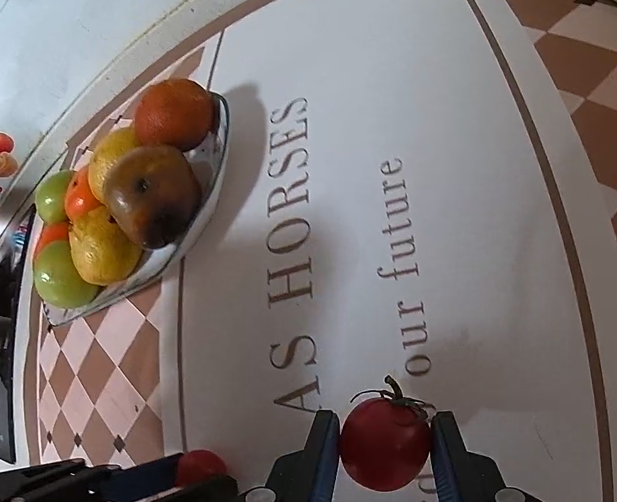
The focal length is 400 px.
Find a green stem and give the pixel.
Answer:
[395,390]

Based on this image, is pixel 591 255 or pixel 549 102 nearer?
pixel 591 255

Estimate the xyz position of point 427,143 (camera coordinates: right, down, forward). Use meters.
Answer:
(0.058, -0.057, 0.192)

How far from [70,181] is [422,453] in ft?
1.215

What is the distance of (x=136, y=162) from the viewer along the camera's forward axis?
0.689 ft

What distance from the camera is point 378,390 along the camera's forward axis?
162mm

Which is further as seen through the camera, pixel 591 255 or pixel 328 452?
pixel 591 255

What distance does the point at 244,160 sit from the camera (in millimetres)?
261

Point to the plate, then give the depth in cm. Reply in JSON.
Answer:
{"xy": [217, 175], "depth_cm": 23.2}

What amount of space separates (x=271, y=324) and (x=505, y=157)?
0.473 feet

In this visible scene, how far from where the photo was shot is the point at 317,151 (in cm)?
22.8

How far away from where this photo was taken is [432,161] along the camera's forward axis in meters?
0.187

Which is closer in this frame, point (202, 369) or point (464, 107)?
point (464, 107)

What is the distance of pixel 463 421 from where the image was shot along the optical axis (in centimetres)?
13.9

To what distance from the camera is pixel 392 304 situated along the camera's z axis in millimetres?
172

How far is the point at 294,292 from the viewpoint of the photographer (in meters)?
0.203

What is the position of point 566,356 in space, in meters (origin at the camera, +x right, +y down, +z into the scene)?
(0.099, 0.039, 0.125)

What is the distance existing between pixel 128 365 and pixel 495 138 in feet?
0.913

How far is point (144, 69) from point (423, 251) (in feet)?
1.454
